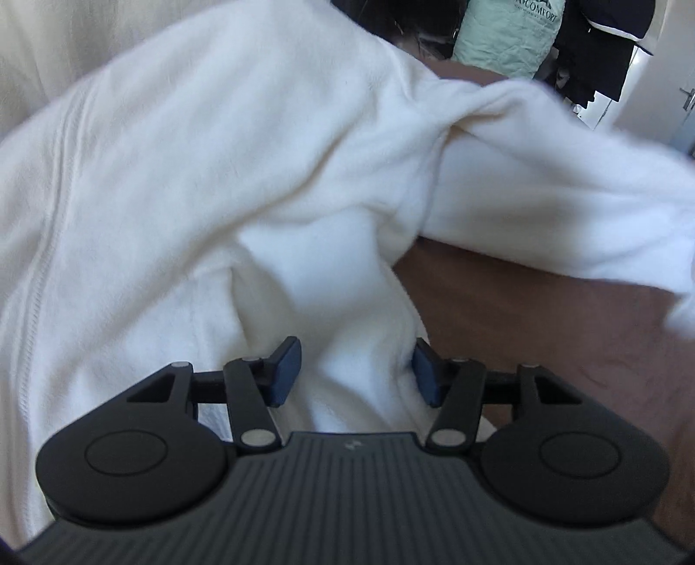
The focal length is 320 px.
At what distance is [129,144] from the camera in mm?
128

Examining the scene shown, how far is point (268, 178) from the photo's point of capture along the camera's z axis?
0.144 m

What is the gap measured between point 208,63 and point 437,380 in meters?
0.189

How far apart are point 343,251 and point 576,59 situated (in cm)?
149.8

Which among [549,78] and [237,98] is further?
[549,78]

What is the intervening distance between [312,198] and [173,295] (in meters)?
0.080

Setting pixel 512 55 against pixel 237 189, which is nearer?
pixel 237 189

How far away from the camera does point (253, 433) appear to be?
0.061 metres

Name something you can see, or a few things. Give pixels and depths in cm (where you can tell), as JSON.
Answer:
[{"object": "white door", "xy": [652, 100]}, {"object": "pale green bag", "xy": [508, 34], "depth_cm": 60.5}, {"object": "white fleece garment", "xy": [226, 183], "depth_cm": 13.9}, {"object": "brown table", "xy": [542, 313]}]

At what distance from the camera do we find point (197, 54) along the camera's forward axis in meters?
0.136

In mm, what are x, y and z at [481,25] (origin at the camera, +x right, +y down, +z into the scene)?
(332, -648, 585)

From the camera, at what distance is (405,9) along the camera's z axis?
1.929 ft

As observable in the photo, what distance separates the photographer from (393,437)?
0.060 m

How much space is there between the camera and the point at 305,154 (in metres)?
0.149

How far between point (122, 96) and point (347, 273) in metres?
0.161

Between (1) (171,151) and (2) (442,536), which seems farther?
(1) (171,151)

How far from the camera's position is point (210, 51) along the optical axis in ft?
0.452

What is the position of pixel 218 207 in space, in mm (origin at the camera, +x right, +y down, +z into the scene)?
(-61, -33, 137)
